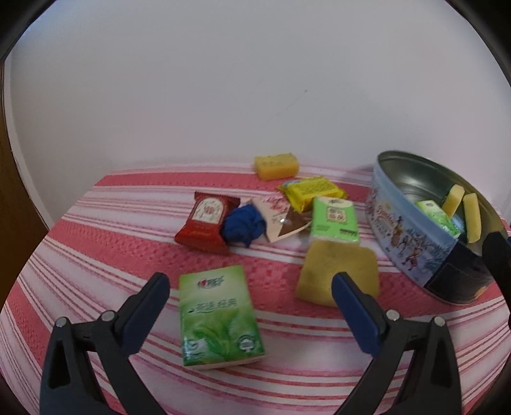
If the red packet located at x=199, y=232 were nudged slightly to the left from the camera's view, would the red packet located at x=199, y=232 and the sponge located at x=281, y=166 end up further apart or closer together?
further apart
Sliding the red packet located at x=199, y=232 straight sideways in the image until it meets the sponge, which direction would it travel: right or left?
right
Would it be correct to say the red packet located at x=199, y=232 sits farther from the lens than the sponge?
no
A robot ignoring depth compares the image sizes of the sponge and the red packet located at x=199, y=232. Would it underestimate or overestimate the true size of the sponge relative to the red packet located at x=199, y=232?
underestimate
